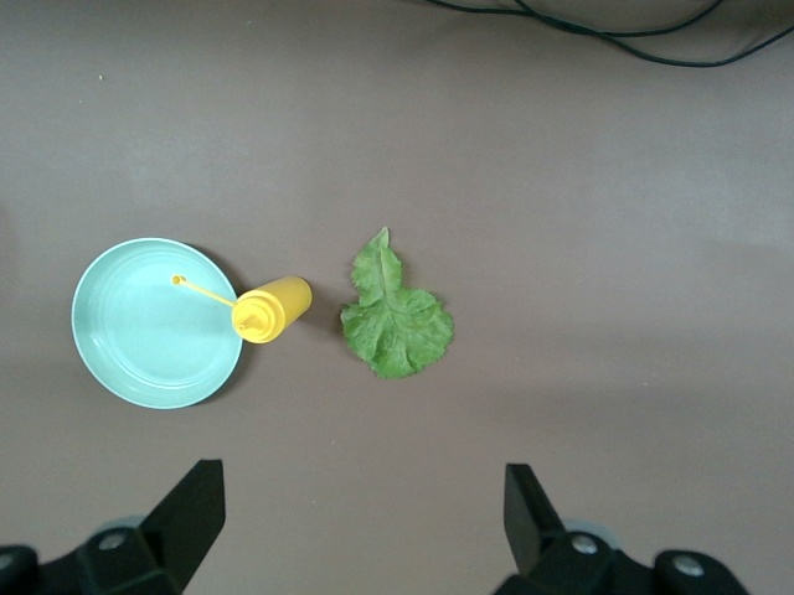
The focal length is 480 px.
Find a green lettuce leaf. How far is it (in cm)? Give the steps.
Location: (398, 327)
Endpoints: (353, 267), (425, 366)
Size in pixels = sqrt((425 - 353)^2 + (366 - 267)^2) = 122 px
True size ≈ 14.3 cm
Distance from the camera = focal length * true size / size in pixels = 480 * 14.3 / 122 = 56.3 cm
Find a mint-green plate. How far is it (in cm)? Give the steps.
Location: (161, 343)
Endpoints: (143, 238), (167, 407)
Size in pixels = sqrt((167 - 143)^2 + (407 - 238)^2) = 171 px
True size ≈ 19.7 cm
Distance from the camera = focal length * true size / size in pixels = 480 * 19.7 / 171 = 55.3 cm
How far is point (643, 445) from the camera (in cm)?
57.5
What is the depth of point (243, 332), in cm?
41.2
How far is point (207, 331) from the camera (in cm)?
55.9
